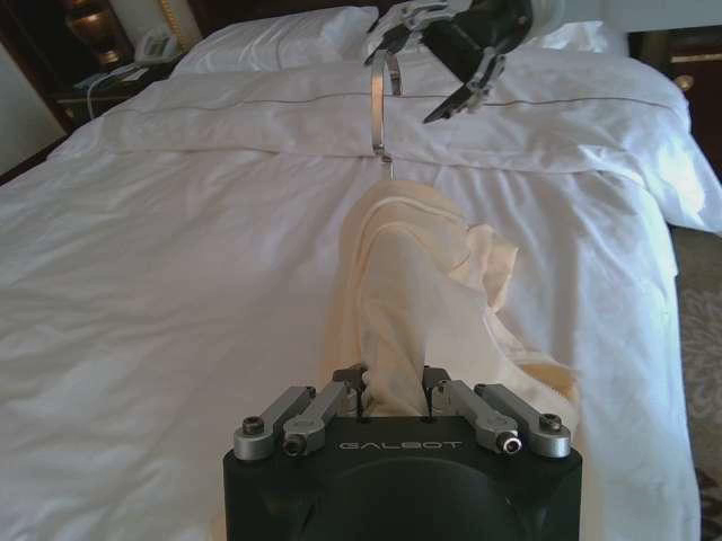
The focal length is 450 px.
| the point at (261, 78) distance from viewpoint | 54.9 in |
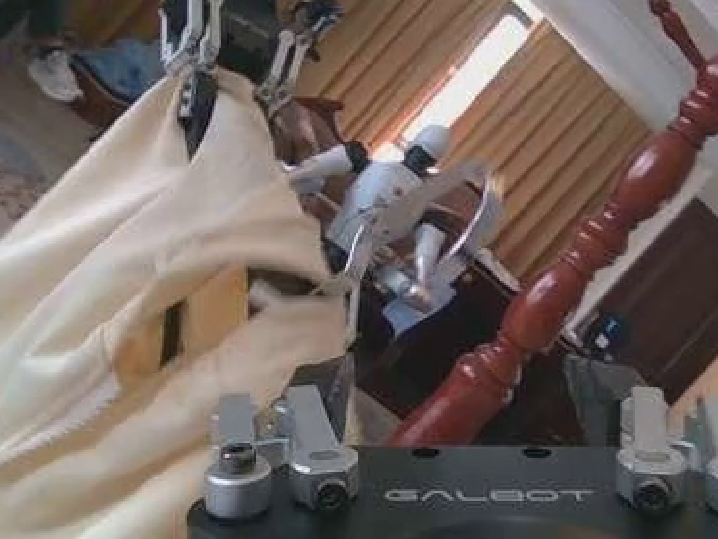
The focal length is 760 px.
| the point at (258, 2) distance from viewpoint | 18.6 in |
